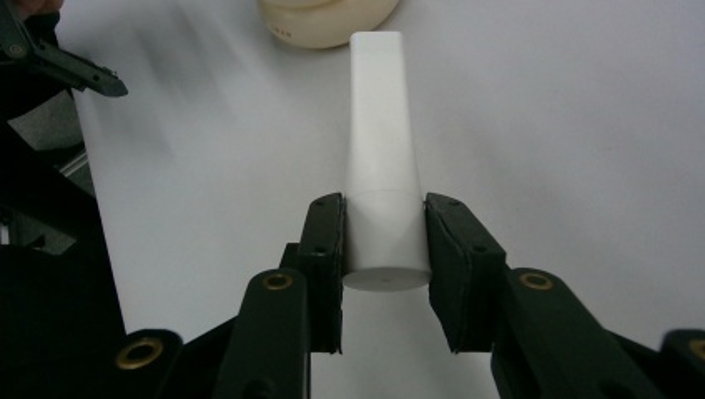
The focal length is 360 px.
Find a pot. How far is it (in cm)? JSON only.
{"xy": [328, 19], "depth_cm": 21.0}
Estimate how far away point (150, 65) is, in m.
0.29
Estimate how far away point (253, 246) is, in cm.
19.7
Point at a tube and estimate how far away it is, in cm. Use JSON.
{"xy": [381, 150], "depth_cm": 9.0}
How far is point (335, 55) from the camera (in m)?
0.24
